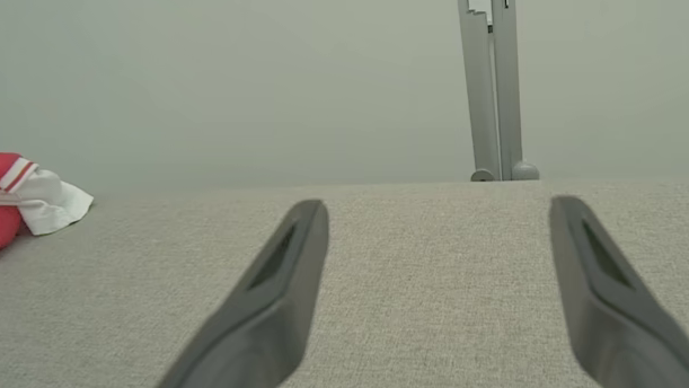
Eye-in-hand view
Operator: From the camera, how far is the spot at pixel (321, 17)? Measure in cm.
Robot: 73.2 centimeters.
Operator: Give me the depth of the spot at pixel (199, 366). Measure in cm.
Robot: 7.7 centimeters.
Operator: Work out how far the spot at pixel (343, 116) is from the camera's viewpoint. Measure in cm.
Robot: 77.7 centimeters.
